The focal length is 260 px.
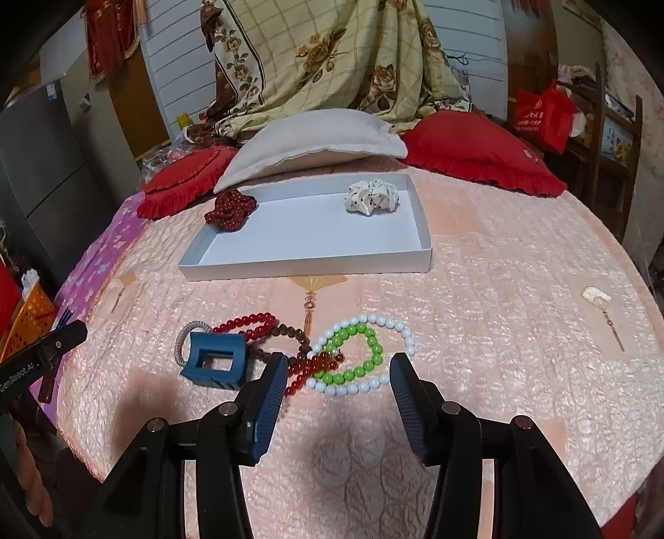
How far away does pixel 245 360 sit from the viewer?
21.8cm

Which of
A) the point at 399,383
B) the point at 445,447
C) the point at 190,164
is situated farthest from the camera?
the point at 190,164

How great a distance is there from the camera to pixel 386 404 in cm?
19.2

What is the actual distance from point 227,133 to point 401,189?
80.2cm

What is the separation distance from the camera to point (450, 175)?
427 millimetres

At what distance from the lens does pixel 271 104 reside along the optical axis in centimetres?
79.4

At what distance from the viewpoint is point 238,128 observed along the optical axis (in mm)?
764

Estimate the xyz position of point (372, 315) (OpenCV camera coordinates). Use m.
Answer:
(0.037, 0.020, 0.245)

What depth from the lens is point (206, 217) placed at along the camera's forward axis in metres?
0.374

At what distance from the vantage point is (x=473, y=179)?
407 millimetres

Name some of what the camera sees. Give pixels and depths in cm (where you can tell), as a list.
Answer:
- floral blanket (332, 54)
- cream pillow (311, 141): 44.4 cm
- red bead bracelet (249, 321)
- dark red scrunchie (230, 210): 39.2 cm
- white speckled scrunchie (372, 198): 33.6 cm
- shallow white tray (307, 263): 28.6 cm

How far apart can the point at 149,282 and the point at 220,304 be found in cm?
19.0

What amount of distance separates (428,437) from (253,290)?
27.1cm

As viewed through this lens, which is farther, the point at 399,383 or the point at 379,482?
the point at 379,482

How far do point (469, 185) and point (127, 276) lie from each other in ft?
2.269

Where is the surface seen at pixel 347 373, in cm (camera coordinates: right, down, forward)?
(1.1, 6.7, 21.2)

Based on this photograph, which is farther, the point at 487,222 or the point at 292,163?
the point at 292,163

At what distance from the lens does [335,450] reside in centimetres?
17.3
